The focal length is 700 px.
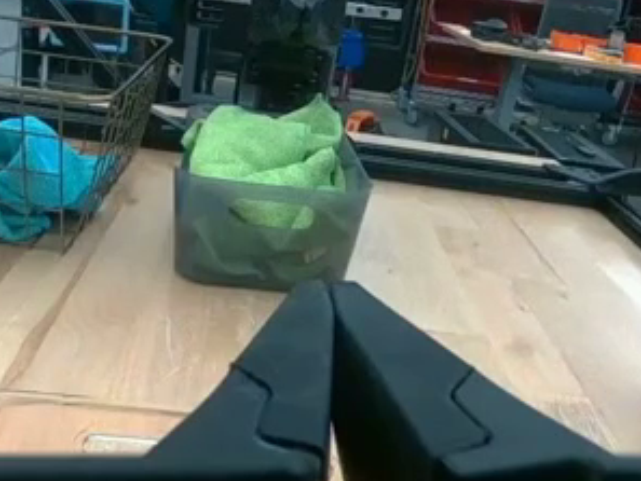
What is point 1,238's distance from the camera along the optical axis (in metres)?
0.491

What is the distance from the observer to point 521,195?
777mm

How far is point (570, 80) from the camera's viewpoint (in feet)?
11.863

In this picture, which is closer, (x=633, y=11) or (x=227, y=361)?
(x=227, y=361)

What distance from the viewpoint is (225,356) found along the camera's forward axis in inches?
16.39

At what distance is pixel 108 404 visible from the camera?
36.0 cm

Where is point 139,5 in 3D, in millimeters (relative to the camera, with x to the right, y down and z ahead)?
(-689, -891, 2556)

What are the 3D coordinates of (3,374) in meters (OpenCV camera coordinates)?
(-0.169, 0.071, 0.365)

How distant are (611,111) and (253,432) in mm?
4000

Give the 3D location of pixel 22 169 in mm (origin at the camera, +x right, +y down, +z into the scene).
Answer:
(-208, -49, 471)

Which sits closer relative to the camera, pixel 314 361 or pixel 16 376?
pixel 314 361

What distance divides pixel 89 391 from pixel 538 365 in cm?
28.0

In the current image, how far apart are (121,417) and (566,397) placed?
263 mm

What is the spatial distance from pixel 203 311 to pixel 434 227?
0.279m

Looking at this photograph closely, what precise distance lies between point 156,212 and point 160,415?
0.258 m

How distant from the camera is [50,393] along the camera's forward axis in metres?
0.359

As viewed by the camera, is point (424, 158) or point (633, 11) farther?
point (633, 11)

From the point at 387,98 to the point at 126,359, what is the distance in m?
3.770

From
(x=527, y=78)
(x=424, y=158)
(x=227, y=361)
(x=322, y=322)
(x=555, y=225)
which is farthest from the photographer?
(x=527, y=78)

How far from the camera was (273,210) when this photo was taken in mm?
467

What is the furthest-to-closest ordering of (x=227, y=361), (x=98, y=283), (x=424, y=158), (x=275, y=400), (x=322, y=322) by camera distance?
(x=424, y=158) > (x=98, y=283) > (x=227, y=361) > (x=322, y=322) > (x=275, y=400)

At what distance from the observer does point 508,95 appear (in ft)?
10.959

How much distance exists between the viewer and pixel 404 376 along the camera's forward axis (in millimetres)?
76
